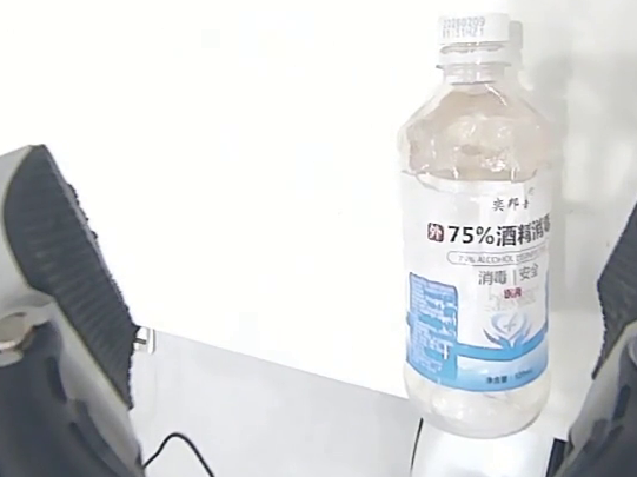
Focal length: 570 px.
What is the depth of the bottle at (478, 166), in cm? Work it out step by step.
True size ≈ 17.5 cm
Edges: (478, 15), (478, 436)
Apparent size = 436 - 15 = 421 px
Distance from the camera = focal length · true size / apparent size = 570 · 17.5 / 421 = 23.7 cm
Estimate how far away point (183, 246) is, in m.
0.337
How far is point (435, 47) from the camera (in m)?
0.269
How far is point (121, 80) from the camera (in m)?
0.322
